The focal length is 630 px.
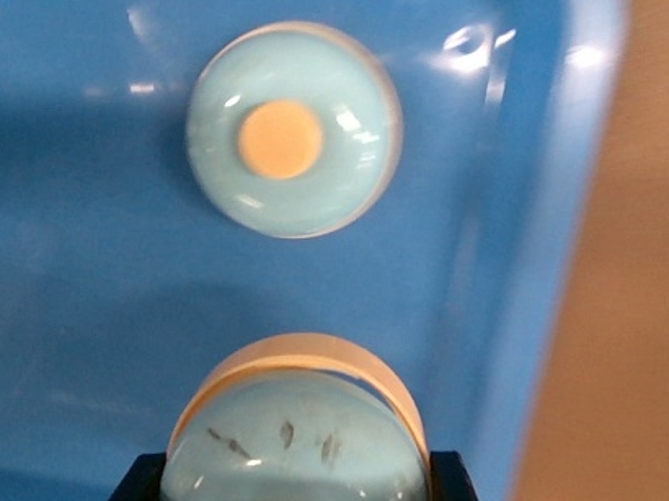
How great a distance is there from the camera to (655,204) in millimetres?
202

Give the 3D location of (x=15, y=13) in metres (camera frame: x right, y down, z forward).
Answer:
(-0.100, -0.074, 0.197)

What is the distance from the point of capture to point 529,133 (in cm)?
17.9

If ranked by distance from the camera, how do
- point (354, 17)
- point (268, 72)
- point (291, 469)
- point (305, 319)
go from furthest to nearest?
point (305, 319) > point (354, 17) > point (268, 72) > point (291, 469)

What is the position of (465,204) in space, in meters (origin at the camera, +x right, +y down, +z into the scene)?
(0.042, -0.015, 0.203)

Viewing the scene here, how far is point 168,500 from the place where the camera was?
0.129 meters

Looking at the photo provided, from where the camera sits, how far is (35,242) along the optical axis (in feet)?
0.702

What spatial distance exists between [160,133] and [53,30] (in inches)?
1.79

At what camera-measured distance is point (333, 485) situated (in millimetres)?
120

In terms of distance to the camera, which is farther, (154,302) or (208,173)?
(154,302)

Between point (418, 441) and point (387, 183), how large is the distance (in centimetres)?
8.0

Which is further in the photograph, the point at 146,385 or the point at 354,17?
the point at 146,385

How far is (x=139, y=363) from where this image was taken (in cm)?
22.2

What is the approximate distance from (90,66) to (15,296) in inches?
3.29

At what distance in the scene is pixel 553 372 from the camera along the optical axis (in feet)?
0.711

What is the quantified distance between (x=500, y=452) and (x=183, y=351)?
0.360 feet

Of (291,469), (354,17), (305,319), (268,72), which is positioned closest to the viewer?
(291,469)

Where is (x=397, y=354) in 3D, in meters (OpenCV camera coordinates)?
(0.021, 0.036, 0.216)

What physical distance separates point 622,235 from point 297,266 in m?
0.107

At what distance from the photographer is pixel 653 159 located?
199 millimetres

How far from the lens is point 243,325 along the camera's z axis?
0.217 meters

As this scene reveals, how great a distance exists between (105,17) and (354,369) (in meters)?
0.137

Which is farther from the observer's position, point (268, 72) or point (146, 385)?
point (146, 385)
